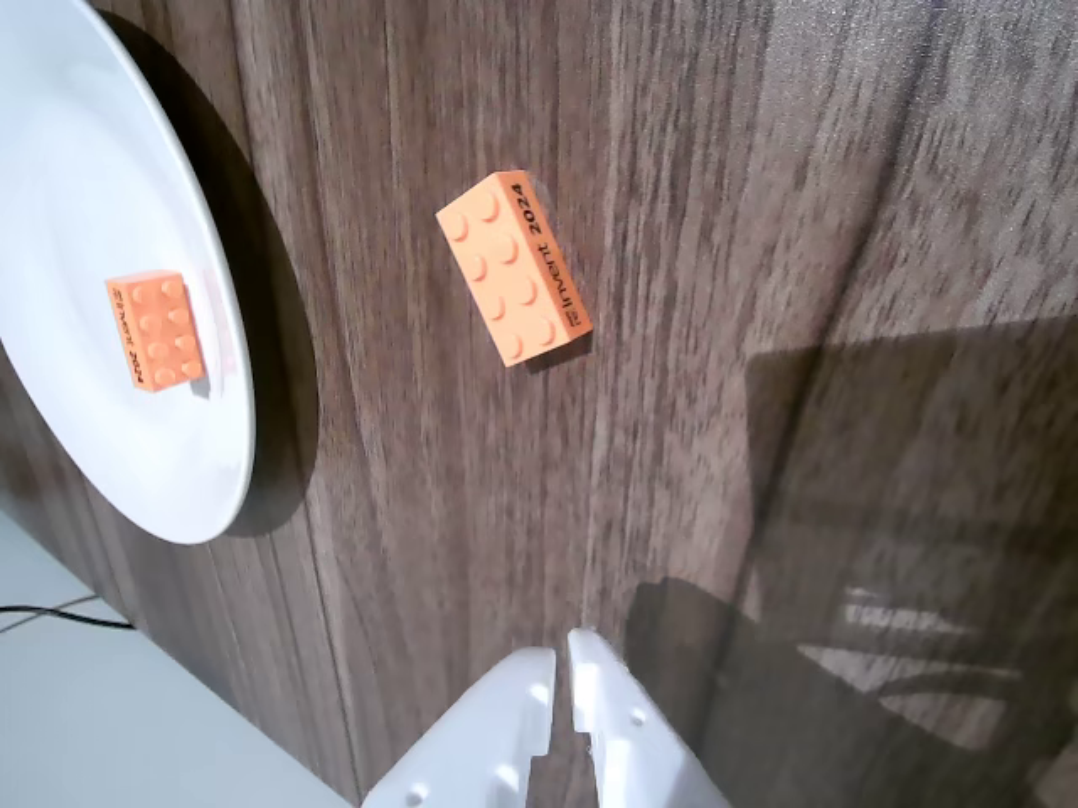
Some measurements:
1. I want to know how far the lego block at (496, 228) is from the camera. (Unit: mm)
It's roughly 115 mm from the lens.
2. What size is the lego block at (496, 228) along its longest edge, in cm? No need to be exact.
I'd put the lego block at (496, 228) at 3 cm.
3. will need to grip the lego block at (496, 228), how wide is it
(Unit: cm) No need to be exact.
Somewhere near 2 cm.
